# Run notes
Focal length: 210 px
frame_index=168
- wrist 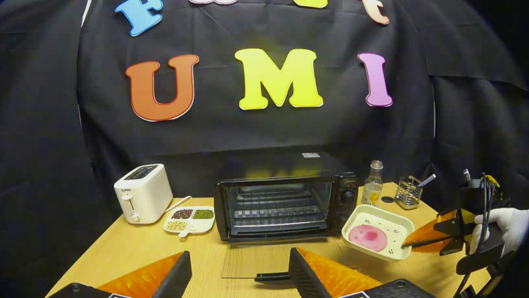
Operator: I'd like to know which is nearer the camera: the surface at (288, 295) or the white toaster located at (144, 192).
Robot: the surface at (288, 295)
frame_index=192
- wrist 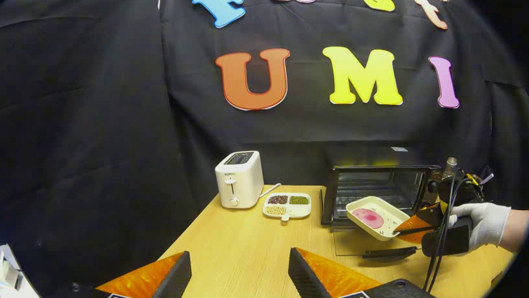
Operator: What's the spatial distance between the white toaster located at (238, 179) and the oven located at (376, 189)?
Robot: approx. 17.8 inches
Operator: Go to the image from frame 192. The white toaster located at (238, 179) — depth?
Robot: approx. 23.7 inches
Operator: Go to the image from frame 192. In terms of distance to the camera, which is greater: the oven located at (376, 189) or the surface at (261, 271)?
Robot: the oven located at (376, 189)
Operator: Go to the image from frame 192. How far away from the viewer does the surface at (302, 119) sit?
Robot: approx. 32.3 inches
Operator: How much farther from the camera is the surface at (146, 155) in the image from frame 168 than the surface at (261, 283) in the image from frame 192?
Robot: 15.8 inches
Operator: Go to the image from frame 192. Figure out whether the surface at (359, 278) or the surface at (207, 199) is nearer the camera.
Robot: the surface at (359, 278)
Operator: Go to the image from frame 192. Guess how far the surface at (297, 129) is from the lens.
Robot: approx. 32.5 inches
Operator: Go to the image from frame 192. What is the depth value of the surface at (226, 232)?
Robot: approx. 19.6 inches
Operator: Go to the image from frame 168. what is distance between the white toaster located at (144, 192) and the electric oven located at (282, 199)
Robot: approx. 16.3 inches
